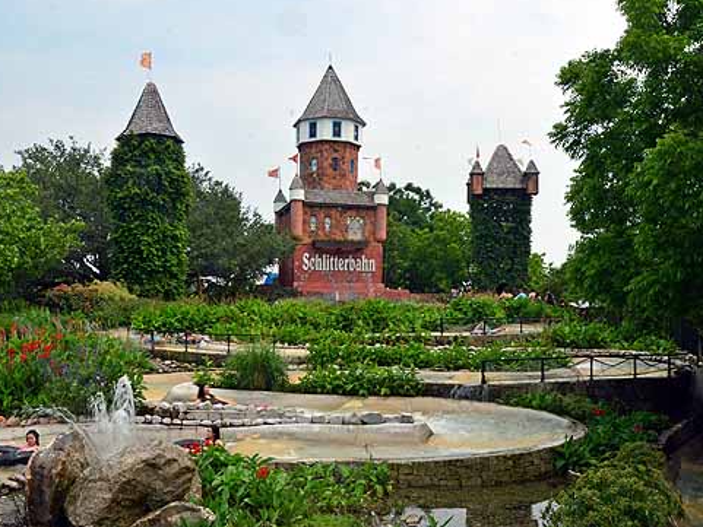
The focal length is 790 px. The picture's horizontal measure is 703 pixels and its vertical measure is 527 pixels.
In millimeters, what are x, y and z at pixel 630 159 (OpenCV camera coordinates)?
(4453, -1654, 12547)

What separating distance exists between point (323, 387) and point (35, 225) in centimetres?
1641

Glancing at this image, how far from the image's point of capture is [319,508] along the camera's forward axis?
8.58 meters

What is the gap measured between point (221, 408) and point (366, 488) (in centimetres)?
441

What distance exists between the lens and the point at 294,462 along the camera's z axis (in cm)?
968

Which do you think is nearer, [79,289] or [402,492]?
[402,492]

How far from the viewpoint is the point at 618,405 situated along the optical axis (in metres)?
16.6

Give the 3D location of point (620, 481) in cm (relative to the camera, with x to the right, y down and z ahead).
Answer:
(275, 222, 798)

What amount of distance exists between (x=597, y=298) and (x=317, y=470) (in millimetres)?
6664

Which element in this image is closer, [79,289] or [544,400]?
[544,400]

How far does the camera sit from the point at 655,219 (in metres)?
10.6

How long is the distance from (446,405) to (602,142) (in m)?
5.52

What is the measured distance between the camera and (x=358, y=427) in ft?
38.5

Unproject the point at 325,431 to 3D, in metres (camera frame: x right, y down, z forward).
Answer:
(-0.39, 2.50, 11.65)

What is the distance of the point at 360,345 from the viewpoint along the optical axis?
2094 centimetres

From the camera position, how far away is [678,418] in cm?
1685

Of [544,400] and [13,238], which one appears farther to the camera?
[13,238]

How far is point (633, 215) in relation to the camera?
1297cm

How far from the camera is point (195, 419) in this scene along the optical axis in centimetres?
1277

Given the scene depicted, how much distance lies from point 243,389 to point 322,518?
8027 mm

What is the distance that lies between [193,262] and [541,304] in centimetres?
2202

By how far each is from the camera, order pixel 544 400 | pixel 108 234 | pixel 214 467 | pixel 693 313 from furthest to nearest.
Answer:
pixel 108 234 → pixel 544 400 → pixel 693 313 → pixel 214 467

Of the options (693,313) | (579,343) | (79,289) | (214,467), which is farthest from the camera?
(79,289)
